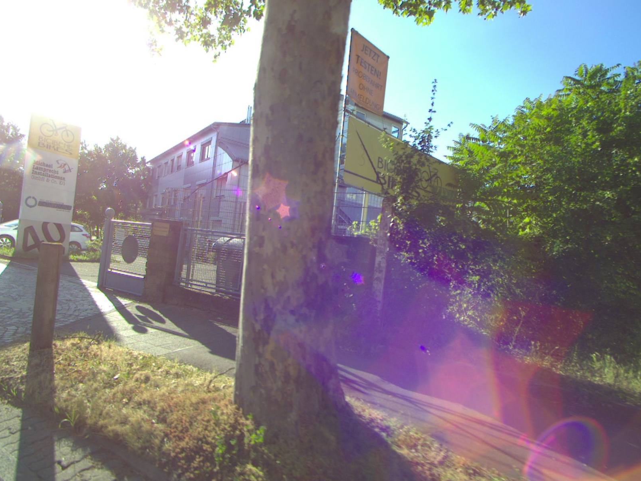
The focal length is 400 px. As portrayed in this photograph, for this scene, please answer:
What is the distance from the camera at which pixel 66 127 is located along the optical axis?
14.7m

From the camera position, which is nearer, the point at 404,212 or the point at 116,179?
the point at 404,212

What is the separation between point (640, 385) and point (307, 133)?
5.60 m

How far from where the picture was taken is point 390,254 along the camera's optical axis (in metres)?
5.38

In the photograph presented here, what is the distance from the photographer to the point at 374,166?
19.6 feet

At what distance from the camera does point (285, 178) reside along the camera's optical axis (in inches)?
93.7

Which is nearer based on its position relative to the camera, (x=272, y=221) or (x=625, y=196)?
(x=272, y=221)

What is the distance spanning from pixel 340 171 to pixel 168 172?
44522 mm

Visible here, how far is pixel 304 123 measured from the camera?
7.74 feet

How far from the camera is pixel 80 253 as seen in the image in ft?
52.5

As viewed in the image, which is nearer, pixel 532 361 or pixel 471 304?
pixel 532 361

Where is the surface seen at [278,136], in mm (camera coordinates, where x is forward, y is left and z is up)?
(2363, 255, 599)

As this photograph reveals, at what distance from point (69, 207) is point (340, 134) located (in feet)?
52.9

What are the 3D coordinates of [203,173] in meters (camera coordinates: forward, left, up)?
(33.53, 10.03, 5.50)

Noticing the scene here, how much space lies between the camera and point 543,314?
31.2ft

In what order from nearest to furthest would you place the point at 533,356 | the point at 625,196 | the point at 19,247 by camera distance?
the point at 533,356 < the point at 625,196 < the point at 19,247

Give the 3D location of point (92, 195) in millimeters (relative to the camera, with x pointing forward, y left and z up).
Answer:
(44928, 26527, 5038)

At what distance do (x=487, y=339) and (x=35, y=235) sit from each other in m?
15.3

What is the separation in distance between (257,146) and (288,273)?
2.55 ft

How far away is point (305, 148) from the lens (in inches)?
93.3

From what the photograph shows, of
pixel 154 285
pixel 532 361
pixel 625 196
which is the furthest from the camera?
pixel 625 196

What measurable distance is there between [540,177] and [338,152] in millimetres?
7486

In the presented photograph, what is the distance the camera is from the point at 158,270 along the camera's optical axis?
25.0 feet
